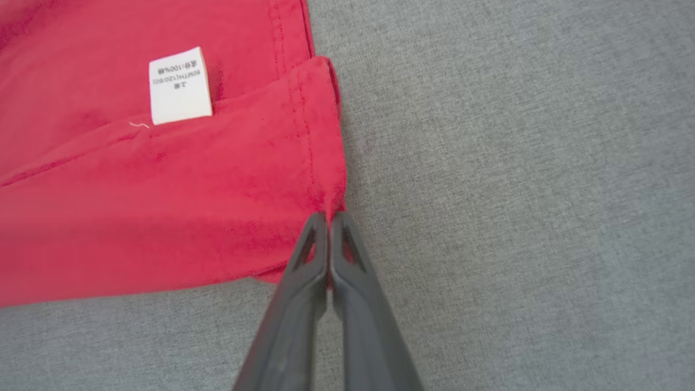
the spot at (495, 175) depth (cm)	12.9
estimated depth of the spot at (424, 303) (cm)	12.8
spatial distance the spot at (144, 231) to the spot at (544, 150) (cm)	17.0
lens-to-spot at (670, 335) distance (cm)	11.5
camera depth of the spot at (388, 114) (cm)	14.1
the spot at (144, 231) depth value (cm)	14.4
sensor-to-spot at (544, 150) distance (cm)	12.7
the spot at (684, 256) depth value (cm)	11.3
